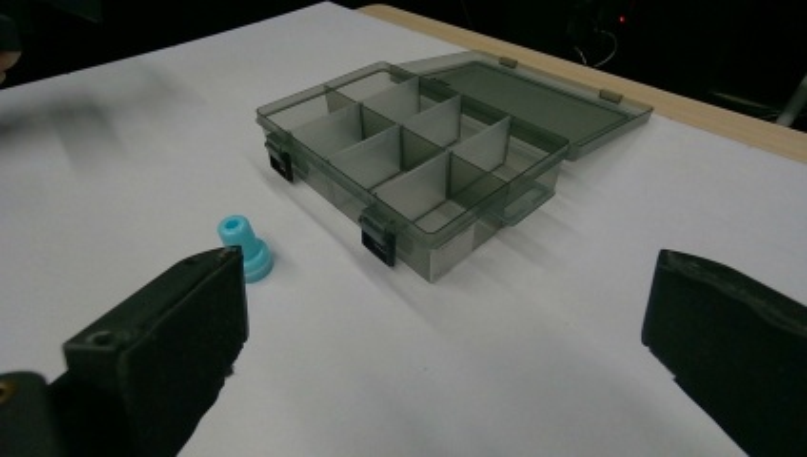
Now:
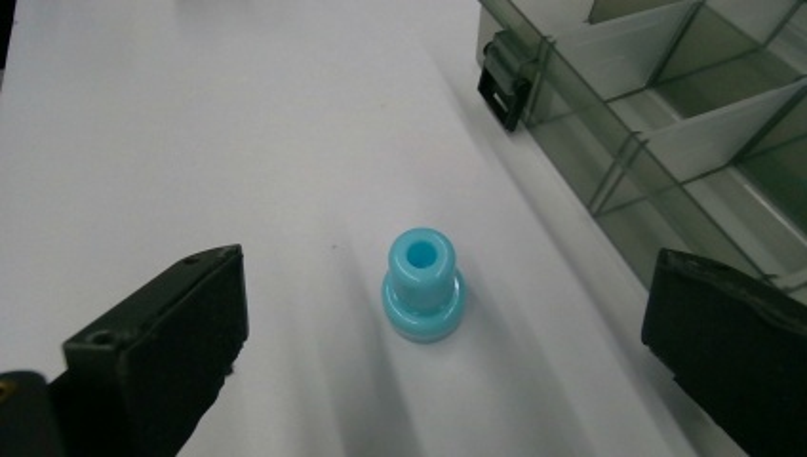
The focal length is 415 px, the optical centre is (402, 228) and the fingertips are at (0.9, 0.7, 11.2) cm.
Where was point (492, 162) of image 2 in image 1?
[285, 199]
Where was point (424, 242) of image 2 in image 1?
[233, 220]
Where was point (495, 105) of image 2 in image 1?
[281, 171]
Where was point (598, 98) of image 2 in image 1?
[319, 157]
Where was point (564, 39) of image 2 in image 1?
[294, 130]
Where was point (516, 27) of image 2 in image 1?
[275, 130]
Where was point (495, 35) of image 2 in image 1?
[267, 136]
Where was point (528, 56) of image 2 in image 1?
[282, 141]
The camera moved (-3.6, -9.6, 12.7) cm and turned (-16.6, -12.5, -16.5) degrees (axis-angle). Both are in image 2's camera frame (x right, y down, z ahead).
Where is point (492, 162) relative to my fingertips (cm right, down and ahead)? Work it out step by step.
Match in image 1: (285, 199)
Lens distortion: small
Corrected for the turn = (285, 199) rotated by (16.6, 12.5, 16.5) degrees = (404, 55)
Disparity in y = 55 - 162 = -107 px
Pixels from centre = 55 - 228 = -173 px
Depth = (focal length × move down - pixels from centre × move ahead) / disparity = (415 × (-9.6) - (-173) × 12.7) / (-107) = (-3984 - (-2197.1)) / (-107) = -1786.9 / (-107) = 16.7 cm
Right of the camera = (x - centre x) × depth / focal length = (492 - 402) × 16.7 / 415 = 3.6 cm
Down from the camera = (y - centre y) × depth / focal length = (162 - 228) × 16.7 / 415 = -2.7 cm
Offset = (right, down, depth) - fingertips = (3.6, -2.7, 16.7) - (0.9, 0.7, 11.2) = (2.7, -3.4, 5.5) cm
Would the fingertips close on that exact spot? no
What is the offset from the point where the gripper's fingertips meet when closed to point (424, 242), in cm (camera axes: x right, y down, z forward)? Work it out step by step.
Match in image 1: (233, 220)
Lens distortion: small
Corrected for the turn = (233, 220) rotated by (16.6, 12.5, 16.5) degrees = (350, 65)
Disparity in y = 65 - 242 = -177 px
Pixels from centre = 65 - 228 = -163 px
Depth = (focal length × move down - pixels from centre × move ahead) / disparity = (415 × (-9.6) - (-163) × 12.7) / (-177) = (-3984 - (-2070.1)) / (-177) = -1913.9 / (-177) = 10.8 cm
Right of the camera = (x - centre x) × depth / focal length = (424 - 402) × 10.8 / 415 = 0.6 cm
Down from the camera = (y - centre y) × depth / focal length = (242 - 228) × 10.8 / 415 = 0.4 cm
Offset = (right, down, depth) - fingertips = (0.6, 0.4, 10.8) - (0.9, 0.7, 11.2) = (-0.3, -0.3, -0.4) cm
Would the fingertips close on that exact spot? yes
